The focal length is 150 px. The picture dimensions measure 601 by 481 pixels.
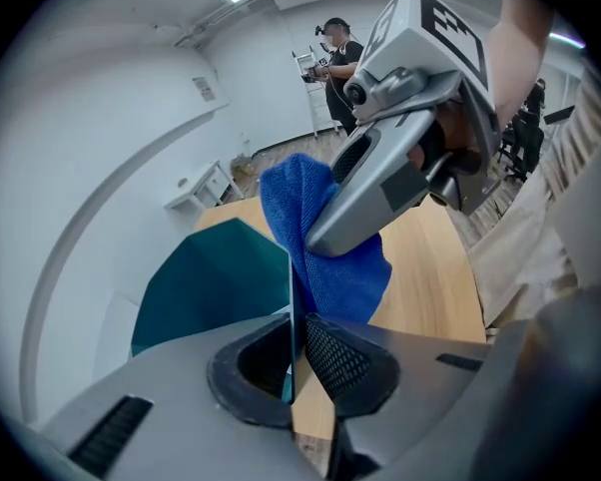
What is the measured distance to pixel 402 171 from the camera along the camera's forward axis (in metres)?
0.076

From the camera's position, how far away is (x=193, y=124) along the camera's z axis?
6.290 ft

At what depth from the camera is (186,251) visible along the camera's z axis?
0.587 feet

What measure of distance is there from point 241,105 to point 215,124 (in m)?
0.899

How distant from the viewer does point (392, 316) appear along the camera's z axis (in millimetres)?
303

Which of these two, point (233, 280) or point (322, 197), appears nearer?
point (322, 197)

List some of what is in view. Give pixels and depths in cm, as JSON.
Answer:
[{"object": "cloth", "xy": [322, 255], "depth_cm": 11.8}]

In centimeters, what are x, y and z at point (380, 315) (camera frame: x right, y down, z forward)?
(19.1, 17.9, 31.4)

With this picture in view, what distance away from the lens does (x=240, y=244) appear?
185 mm

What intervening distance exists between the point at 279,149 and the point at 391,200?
3.990m

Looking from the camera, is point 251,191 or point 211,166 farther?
point 251,191

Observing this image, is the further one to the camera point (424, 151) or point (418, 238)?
point (418, 238)

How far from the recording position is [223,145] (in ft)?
8.701

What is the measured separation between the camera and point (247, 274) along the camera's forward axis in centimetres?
21.6

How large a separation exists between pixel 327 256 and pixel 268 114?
4.128 metres

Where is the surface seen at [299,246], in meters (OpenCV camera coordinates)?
(-0.001, 0.005, 0.118)

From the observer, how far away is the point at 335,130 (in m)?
3.014

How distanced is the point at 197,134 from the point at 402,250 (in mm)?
3303
